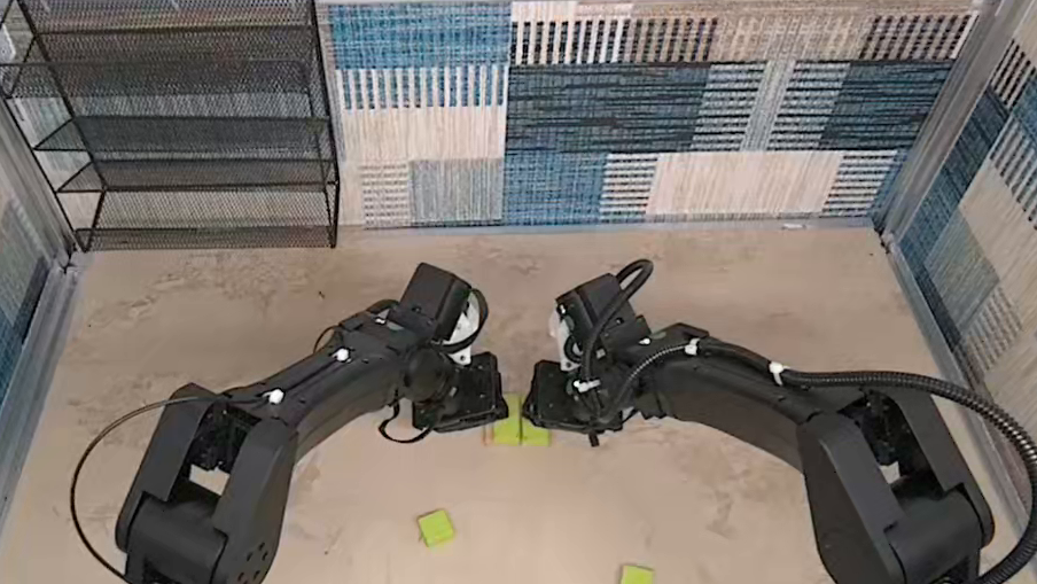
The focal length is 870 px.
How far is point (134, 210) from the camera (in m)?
1.22
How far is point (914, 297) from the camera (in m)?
1.21
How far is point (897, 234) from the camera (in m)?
1.25
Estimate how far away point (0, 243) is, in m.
1.13
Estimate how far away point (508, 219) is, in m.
1.26
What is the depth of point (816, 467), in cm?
55.7
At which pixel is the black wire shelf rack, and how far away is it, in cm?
(158, 122), 112.6 cm
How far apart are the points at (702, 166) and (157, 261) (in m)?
0.77
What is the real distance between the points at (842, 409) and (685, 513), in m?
0.41
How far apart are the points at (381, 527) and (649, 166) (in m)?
0.62
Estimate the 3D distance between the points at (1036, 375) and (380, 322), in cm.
76.1
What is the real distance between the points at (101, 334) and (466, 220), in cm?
52.1
